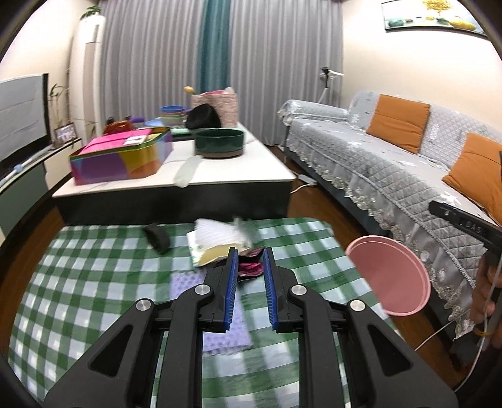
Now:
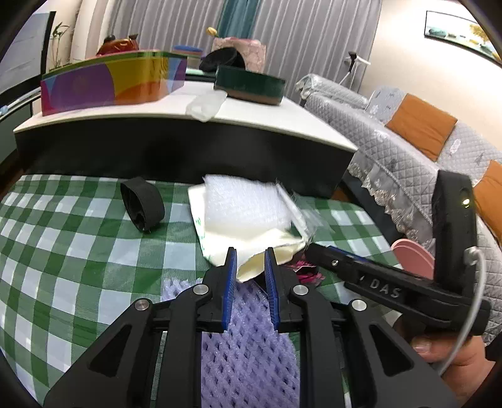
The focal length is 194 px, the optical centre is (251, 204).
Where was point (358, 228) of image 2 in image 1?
[308, 234]
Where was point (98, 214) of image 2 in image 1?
[131, 247]
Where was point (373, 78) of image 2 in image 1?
[350, 86]
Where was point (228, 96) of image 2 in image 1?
[203, 157]
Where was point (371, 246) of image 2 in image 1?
[318, 246]
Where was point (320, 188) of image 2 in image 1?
[278, 211]
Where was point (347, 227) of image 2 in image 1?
[297, 235]
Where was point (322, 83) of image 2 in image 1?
[301, 107]
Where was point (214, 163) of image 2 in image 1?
[197, 209]
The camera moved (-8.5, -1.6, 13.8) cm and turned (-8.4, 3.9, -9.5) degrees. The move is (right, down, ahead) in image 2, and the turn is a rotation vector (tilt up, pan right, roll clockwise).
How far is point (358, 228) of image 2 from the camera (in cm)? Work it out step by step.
Same point in image 1: (308, 234)
Lens distortion: too large to triangulate
Depth: about 27.5 cm
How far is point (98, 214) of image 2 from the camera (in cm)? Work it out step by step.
Same point in image 1: (131, 247)
Lens distortion: too large to triangulate
Depth: about 17.9 cm
